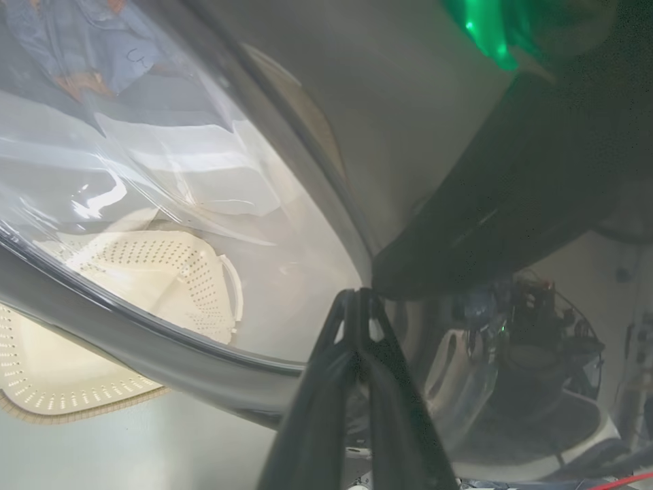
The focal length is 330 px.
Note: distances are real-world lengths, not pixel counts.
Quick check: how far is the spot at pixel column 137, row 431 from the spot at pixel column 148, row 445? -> 27 millimeters
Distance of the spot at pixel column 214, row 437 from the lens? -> 557 millimeters
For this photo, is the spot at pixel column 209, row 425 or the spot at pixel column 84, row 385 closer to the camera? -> The spot at pixel column 84, row 385
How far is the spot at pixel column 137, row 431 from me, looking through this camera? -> 508 millimeters
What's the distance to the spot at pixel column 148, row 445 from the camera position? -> 509 millimeters
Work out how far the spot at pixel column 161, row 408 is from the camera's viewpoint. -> 533 millimeters
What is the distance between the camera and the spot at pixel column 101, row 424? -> 489 millimeters
